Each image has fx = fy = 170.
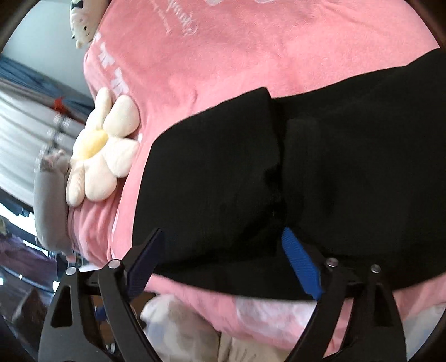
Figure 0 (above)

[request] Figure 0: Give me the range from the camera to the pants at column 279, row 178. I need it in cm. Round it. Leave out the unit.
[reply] 12
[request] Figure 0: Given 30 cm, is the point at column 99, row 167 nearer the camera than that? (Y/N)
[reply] N
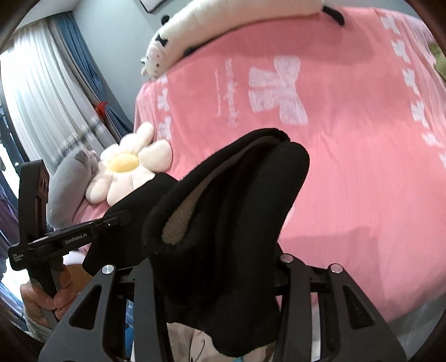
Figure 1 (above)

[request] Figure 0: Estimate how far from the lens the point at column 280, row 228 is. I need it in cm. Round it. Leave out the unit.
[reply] 12
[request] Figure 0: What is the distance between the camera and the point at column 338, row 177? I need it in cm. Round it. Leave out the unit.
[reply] 10
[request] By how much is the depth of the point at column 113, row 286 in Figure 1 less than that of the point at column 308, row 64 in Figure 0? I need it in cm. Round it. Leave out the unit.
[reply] 14
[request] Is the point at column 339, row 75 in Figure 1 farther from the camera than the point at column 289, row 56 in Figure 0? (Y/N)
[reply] Y
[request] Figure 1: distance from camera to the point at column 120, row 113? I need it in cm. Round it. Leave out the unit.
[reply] 112
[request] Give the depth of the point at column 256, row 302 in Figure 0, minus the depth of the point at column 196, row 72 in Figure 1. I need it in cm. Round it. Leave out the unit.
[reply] -52
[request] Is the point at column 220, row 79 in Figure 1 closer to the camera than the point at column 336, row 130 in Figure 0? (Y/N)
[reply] N
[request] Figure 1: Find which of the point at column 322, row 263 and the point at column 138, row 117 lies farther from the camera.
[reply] point at column 138, row 117
